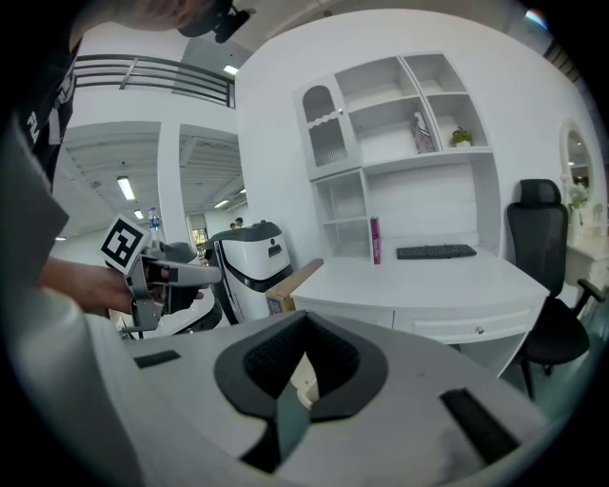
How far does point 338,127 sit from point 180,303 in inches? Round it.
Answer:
37
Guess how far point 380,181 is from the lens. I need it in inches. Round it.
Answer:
35
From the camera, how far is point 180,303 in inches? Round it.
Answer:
7
